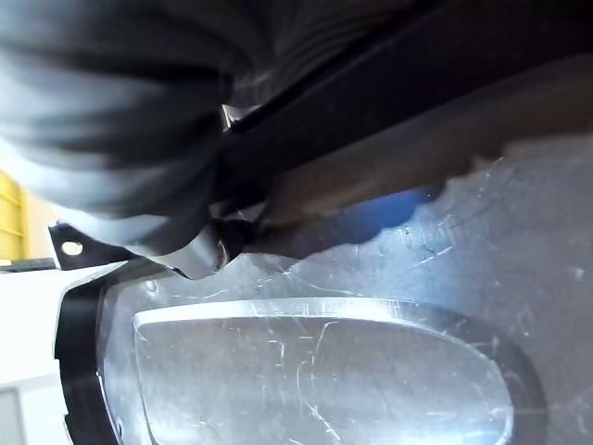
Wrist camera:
Distance from the spot at <190, 410> to the spot at <139, 195>, in cm? 15.6
How far are the spot at <440, 71> and the spot at <354, 295> from each other, in cm? 6.7
Measure how far the spot at <383, 232> and the spot at <455, 310> are from each other. (Unit: cm) 2.9
Give me the depth of the spot at <455, 310>. (Unit: cm) 8.2
